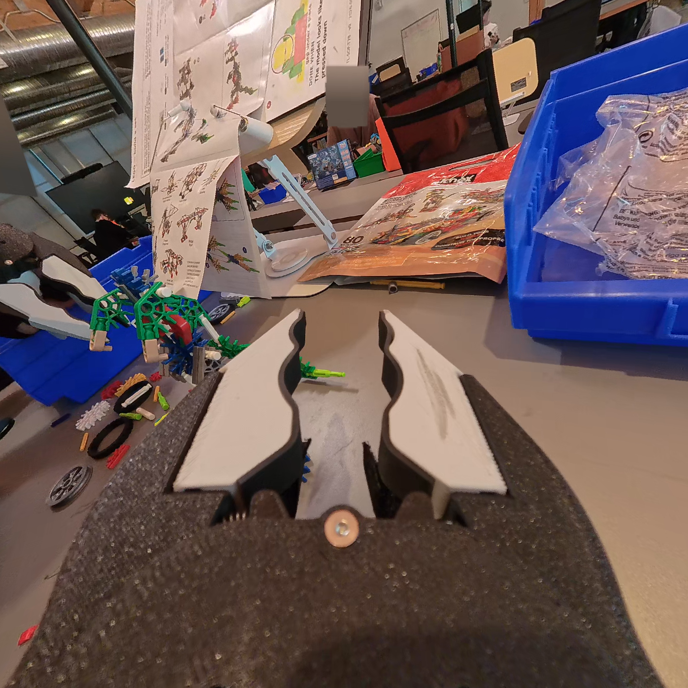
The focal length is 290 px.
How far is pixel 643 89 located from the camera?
0.26 meters

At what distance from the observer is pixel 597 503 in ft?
0.42

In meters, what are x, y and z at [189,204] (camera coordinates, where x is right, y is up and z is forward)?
(-0.153, 0.138, 0.286)

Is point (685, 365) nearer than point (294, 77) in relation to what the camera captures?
Yes

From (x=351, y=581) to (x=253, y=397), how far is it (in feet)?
0.17

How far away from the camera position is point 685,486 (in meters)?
0.12

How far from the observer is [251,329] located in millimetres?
362

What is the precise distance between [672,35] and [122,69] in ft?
22.08

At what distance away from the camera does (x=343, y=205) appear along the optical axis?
0.59 m

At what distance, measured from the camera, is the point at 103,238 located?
381.8 cm

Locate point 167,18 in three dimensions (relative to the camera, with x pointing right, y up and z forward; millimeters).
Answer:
(-225, 415, 368)

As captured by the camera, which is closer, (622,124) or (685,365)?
(685,365)

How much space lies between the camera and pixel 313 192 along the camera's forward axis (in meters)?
2.16

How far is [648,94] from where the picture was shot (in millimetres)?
262

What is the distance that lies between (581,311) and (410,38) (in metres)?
6.04

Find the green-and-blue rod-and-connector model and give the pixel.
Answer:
(167, 335)

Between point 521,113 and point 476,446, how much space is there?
2.03 m

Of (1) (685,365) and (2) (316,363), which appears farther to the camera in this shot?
(2) (316,363)
